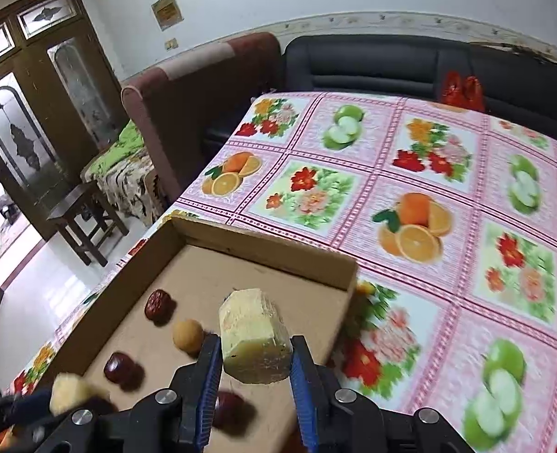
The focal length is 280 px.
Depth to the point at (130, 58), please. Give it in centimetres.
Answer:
It's 228.2 centimetres away.
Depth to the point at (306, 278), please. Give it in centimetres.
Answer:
It's 24.0 centimetres away.
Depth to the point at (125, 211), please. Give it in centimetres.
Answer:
It's 191.7 centimetres away.
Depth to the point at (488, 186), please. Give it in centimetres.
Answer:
It's 25.4 centimetres away.
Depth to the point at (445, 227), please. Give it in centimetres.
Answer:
It's 24.5 centimetres away.
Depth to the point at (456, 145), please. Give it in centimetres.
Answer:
It's 29.0 centimetres away.
